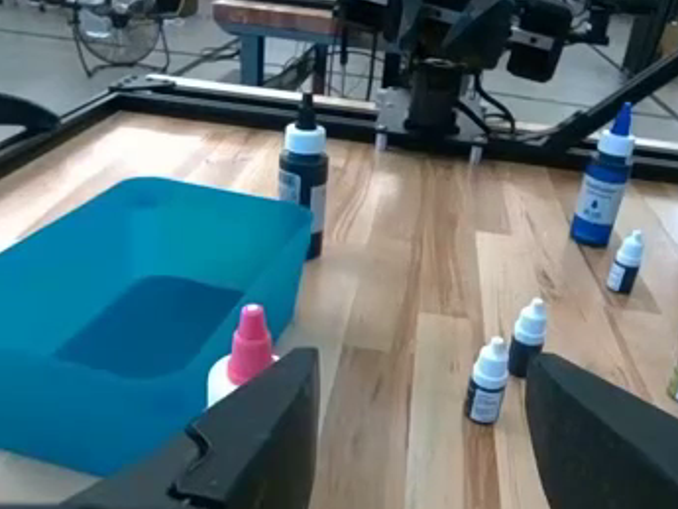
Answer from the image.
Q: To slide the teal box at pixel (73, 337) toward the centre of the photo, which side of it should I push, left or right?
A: left
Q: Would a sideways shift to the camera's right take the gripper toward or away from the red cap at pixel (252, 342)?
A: away from
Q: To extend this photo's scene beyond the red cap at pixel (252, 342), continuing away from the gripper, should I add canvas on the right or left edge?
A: left
